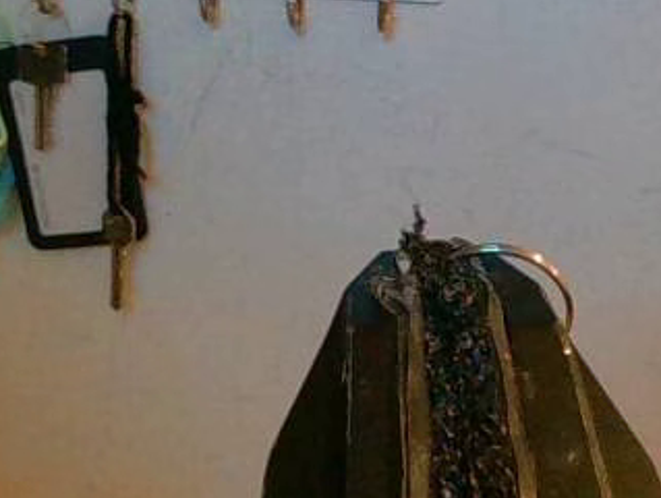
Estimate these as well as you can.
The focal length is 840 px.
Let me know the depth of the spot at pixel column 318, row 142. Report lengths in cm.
33.1

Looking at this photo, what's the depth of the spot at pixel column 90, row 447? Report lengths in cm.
39.0

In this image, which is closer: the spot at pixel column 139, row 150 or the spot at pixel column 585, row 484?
spot at pixel column 585, row 484

